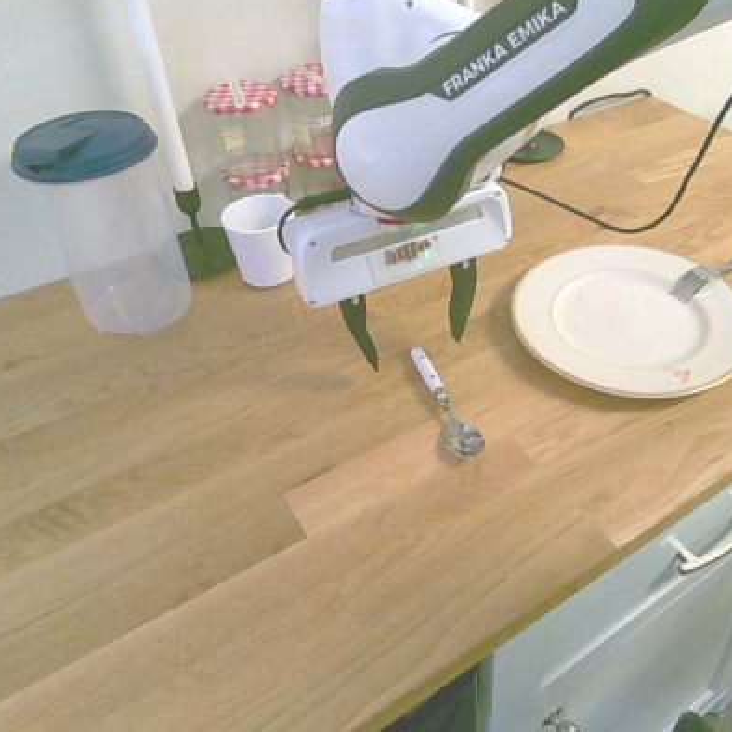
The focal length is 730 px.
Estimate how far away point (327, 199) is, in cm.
59.2
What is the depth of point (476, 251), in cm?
66.8
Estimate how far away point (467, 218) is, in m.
0.65
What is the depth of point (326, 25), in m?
0.52
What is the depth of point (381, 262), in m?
0.63
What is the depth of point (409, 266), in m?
0.64
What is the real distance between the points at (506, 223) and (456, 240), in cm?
4.9
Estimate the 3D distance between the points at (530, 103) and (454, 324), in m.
0.36
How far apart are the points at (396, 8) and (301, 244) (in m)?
0.20
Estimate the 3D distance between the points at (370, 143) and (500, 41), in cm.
10.1
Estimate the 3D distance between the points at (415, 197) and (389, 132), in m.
0.04
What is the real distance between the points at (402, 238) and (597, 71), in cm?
29.7
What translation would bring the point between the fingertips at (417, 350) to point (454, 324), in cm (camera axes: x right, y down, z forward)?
3.7, -2.6, -0.2
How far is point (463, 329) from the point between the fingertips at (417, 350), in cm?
5.0
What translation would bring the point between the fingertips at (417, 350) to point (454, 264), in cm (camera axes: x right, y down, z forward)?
3.7, -8.3, -4.8
